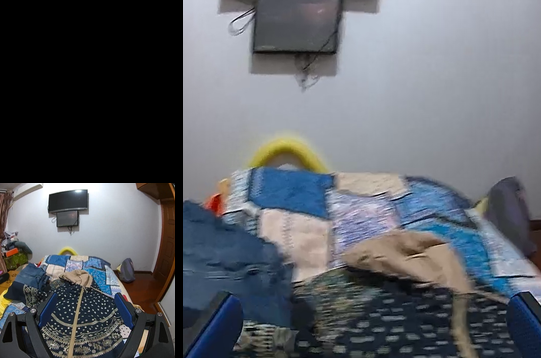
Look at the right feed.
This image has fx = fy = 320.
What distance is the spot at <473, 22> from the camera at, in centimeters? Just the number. 143.2
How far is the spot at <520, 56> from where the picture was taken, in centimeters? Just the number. 151.9
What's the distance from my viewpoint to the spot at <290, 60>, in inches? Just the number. 54.7
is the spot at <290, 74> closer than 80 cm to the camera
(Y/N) N
